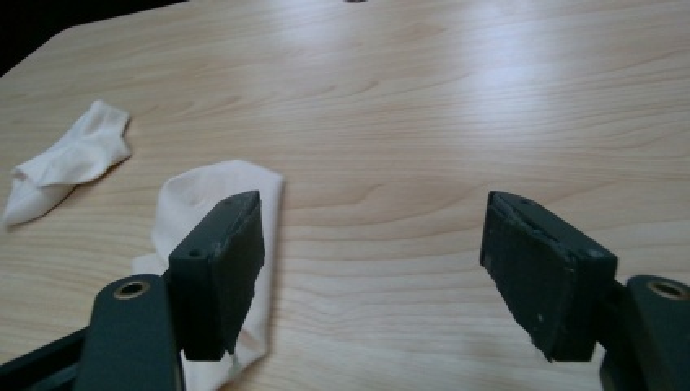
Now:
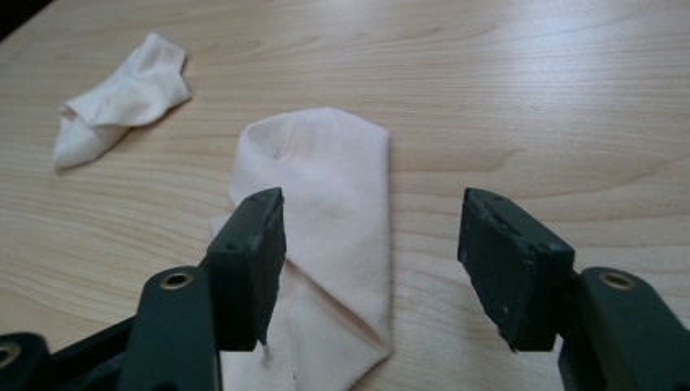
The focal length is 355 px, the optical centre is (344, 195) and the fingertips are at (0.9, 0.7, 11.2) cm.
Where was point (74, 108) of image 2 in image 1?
[24, 171]
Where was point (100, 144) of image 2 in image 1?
[47, 201]
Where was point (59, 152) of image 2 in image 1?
[9, 210]
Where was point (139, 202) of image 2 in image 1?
[79, 250]
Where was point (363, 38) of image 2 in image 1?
[276, 96]
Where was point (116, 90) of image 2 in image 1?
[62, 153]
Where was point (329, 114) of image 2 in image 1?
[236, 166]
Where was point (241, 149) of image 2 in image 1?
[161, 200]
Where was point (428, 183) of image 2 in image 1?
[310, 216]
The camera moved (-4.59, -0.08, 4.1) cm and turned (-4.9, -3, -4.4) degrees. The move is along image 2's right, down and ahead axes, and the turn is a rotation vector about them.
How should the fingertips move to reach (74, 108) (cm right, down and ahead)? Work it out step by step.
Match in image 1: (24, 171)
Lens distortion: small
Without the rotation = (24, 171) rotated by (4.9, 3, 4.4) degrees = (56, 119)
Parallax in x = 56 - 74 = -18 px
Pixels from centre = 56 - 344 = -288 px
Depth = (focal length × move right - pixels from centre × move ahead) / parallax = (355 × (-4.59) - (-288) × 4.1) / (-18) = (-1629.45 - (-1180.8)) / (-18) = -448.65 / (-18) = 24.9 cm
Right of the camera ≈ -19.2 cm
Down from the camera ≈ -6.2 cm
From the fingertips = (right, down, depth) - fingertips = (-19.2, -6.2, 24.9) - (0.9, 0.7, 11.2) = (-20.1, -6.9, 13.7) cm
Between the fingers? no
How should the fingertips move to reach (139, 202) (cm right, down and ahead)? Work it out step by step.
Match in image 1: (79, 250)
Lens distortion: small
Without the rotation = (79, 250) rotated by (4.9, 3, 4.4) degrees = (106, 199)
Parallax in x = 106 - 139 = -33 px
Pixels from centre = 106 - 344 = -238 px
Depth = (focal length × move right - pixels from centre × move ahead) / parallax = (355 × (-4.59) - (-238) × 4.1) / (-33) = (-1629.45 - (-975.8)) / (-33) = -653.65 / (-33) = 19.8 cm
Right of the camera = (x - centre x) × depth / focal length = (139 - 344) × 19.8 / 355 = -11.4 cm
Down from the camera = (y - centre y) × depth / focal length = (202 - 195) × 19.8 / 355 = 0.4 cm
From the fingertips = (right, down, depth) - fingertips = (-11.4, 0.4, 19.8) - (0.9, 0.7, 11.2) = (-12.3, -0.3, 8.6) cm
Between the fingers? no
